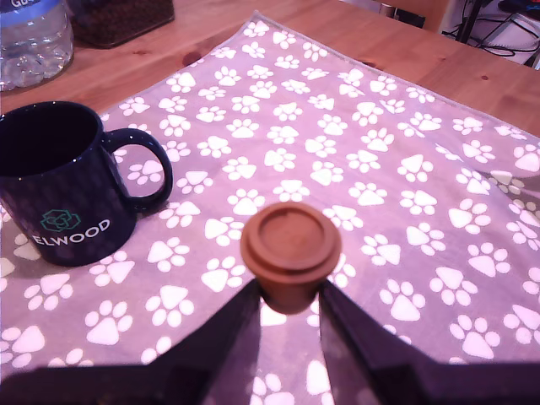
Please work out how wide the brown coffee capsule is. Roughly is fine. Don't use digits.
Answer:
Three centimetres
